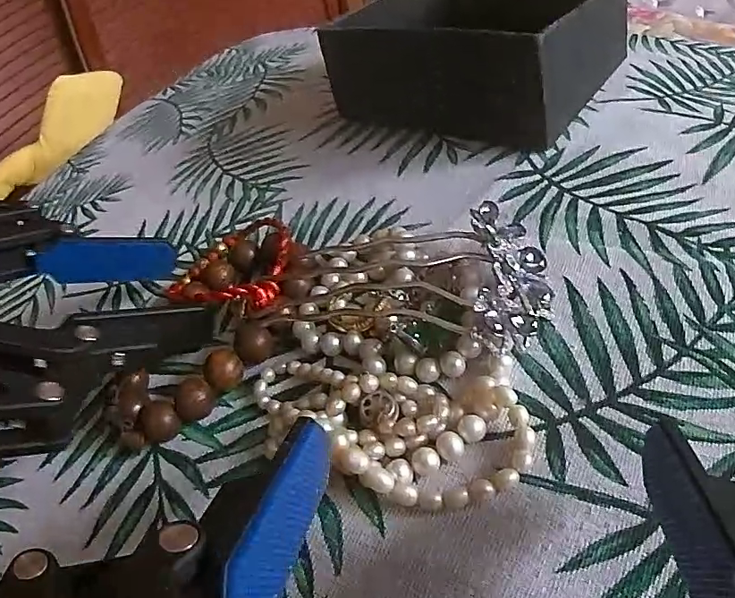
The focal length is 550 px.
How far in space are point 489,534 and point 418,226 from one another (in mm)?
126

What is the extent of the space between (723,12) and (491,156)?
1.943m

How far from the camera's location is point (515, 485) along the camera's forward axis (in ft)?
0.426

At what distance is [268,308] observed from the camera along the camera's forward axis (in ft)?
0.609

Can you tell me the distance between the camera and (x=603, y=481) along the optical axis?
12.3 centimetres

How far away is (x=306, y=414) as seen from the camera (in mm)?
156

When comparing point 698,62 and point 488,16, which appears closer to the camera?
point 698,62

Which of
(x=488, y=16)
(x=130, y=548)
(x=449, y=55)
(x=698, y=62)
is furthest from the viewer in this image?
(x=488, y=16)

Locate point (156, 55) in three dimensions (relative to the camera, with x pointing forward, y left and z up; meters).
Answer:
(0.953, 0.436, 0.460)

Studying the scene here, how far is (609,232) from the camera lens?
18.4 cm

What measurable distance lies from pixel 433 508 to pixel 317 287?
0.089 m

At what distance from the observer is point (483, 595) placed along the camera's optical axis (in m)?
0.112

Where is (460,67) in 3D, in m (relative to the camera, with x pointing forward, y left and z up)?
(0.225, -0.038, 0.102)

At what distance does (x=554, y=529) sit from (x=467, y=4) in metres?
0.320

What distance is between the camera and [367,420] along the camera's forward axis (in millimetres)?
149

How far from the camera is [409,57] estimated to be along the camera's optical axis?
9.42 inches

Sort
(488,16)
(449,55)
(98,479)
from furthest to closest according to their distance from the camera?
(488,16), (449,55), (98,479)

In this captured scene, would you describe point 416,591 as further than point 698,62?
No

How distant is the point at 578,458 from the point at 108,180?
340mm

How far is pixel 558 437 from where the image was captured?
135mm

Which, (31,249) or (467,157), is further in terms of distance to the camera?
(467,157)

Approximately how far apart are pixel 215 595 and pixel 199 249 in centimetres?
19.4

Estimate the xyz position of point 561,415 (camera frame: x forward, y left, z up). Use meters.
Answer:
(0.139, -0.051, -0.032)
